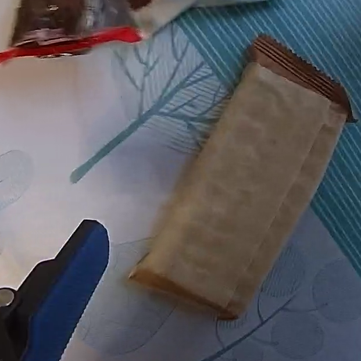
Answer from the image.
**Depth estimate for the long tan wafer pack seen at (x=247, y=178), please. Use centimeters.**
About 15.7 cm.

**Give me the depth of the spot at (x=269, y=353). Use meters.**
About 0.183 m from the camera.

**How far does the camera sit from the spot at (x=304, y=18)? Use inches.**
Looks like 6.5 in.

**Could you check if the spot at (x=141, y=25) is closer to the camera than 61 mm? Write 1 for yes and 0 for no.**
0

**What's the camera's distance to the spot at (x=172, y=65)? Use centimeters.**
Approximately 16.4 cm.

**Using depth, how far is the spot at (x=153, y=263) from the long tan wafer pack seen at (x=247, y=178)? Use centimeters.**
5.8 cm or so.

